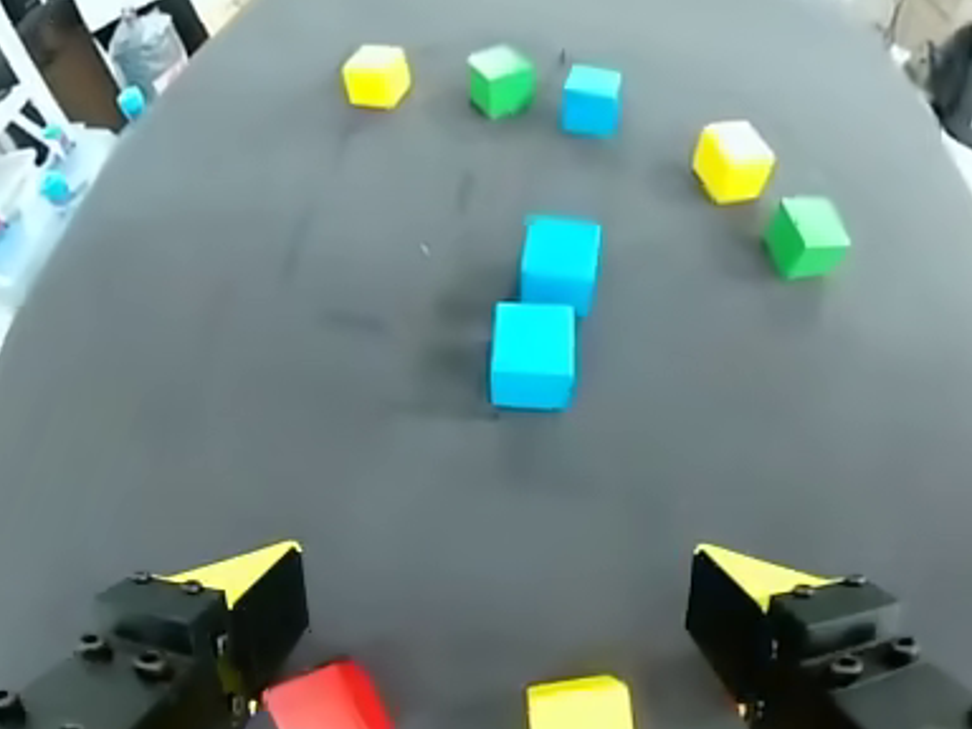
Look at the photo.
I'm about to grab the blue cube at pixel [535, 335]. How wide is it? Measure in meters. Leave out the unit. 0.029
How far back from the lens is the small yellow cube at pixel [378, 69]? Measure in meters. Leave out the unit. 0.287
